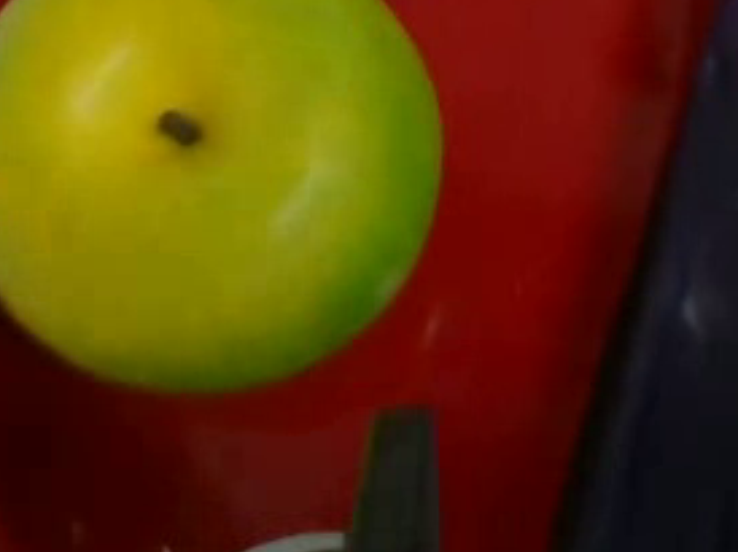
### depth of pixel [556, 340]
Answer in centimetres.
32.0 centimetres

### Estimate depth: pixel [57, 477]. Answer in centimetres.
30.7 centimetres

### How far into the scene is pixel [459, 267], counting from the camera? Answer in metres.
0.325 metres

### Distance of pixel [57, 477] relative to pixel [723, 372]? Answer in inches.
4.8 inches

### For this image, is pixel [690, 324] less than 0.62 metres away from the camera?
Yes

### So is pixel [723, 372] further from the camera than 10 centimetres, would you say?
Yes

